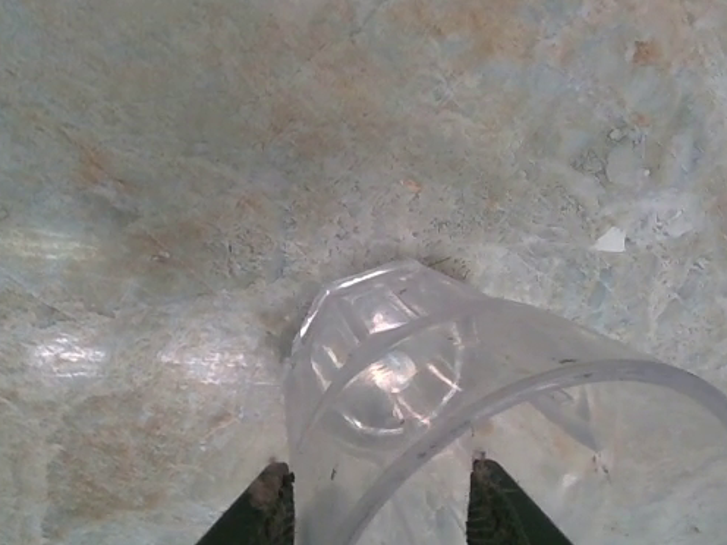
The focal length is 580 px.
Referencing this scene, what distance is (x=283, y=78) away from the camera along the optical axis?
0.467 ft

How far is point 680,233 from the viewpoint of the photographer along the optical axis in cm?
18.8

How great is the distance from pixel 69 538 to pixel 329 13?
0.160 meters

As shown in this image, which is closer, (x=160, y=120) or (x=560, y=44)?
(x=160, y=120)

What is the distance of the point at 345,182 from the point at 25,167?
0.248 ft

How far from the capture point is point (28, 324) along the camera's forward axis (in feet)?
0.470

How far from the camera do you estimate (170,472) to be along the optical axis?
0.164 meters

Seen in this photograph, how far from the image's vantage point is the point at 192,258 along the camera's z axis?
149 millimetres

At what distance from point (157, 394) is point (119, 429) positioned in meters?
0.014

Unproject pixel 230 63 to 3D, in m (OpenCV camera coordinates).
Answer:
(-0.031, -0.049, 0.139)

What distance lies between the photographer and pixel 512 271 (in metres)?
0.175

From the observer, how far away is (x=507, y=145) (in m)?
0.163

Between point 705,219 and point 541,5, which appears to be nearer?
point 541,5

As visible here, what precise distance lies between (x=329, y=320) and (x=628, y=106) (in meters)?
0.108

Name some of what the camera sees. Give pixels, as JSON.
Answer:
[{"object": "small clear colourless plastic tumbler", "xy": [553, 410]}]

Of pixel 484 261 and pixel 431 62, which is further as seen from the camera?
pixel 484 261

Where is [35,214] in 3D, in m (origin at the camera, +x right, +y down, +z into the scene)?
(-0.077, -0.014, 0.137)

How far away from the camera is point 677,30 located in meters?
0.166
